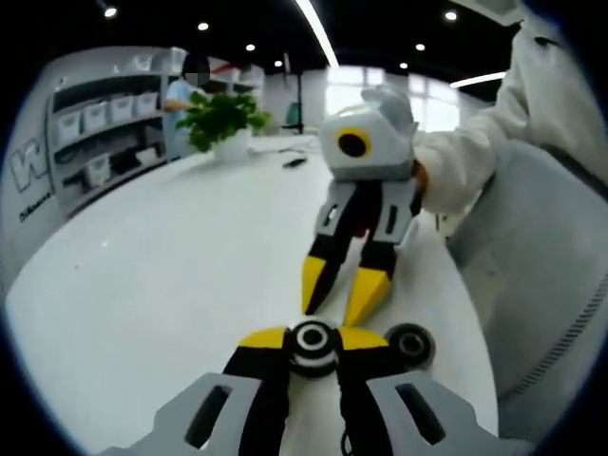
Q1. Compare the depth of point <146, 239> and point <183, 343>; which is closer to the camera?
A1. point <183, 343>

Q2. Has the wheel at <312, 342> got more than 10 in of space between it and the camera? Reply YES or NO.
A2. NO

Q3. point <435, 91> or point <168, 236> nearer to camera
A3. point <168, 236>

